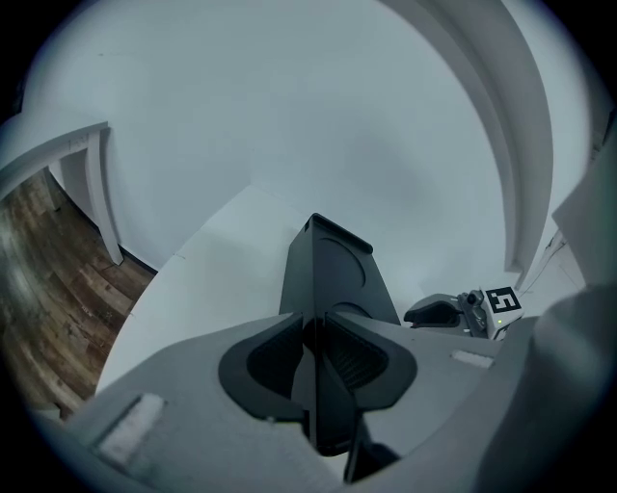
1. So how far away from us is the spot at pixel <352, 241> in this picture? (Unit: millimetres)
About 230 mm.
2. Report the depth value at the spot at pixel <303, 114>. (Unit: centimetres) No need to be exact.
About 23 cm.
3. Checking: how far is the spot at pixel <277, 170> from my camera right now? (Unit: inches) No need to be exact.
About 12 in.
